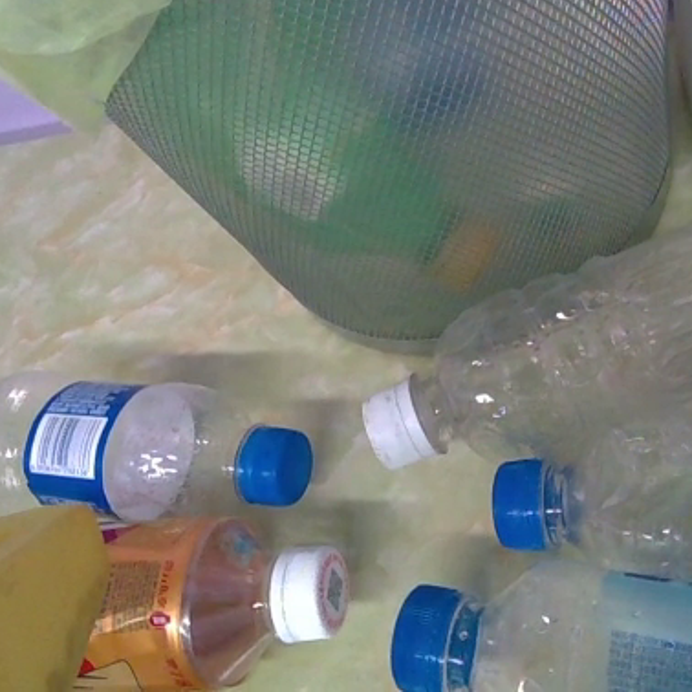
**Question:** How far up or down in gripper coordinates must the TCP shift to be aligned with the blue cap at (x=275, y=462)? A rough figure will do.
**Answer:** 11 centimetres down

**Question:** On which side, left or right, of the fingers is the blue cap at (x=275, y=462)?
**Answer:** left

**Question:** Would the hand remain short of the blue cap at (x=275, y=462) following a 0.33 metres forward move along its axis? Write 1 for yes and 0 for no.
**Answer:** 0

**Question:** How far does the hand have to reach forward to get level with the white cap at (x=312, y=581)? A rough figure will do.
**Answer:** 10 centimetres

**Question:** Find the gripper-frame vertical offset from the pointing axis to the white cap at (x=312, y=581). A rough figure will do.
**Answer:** 13 centimetres down

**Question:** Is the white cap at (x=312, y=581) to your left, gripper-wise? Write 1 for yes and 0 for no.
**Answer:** 1

